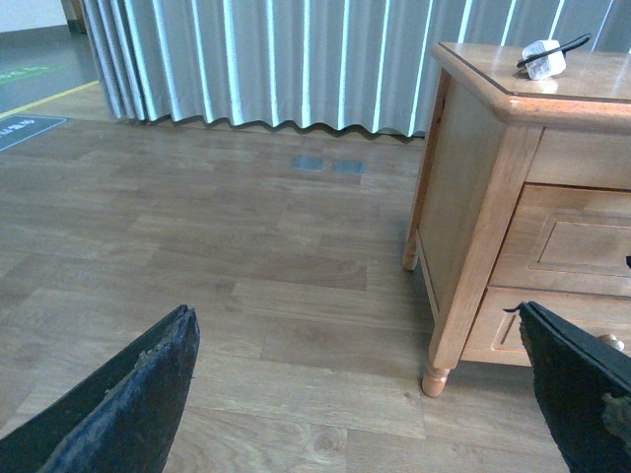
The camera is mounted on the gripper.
> Given the gripper's current pointing direction, how far ahead of the fingertips is the drawer at [570, 158]? Round it.
32 cm ahead.
> Relative to where the hand is now, is the drawer at [570, 158] left or right?
Hmm, right.
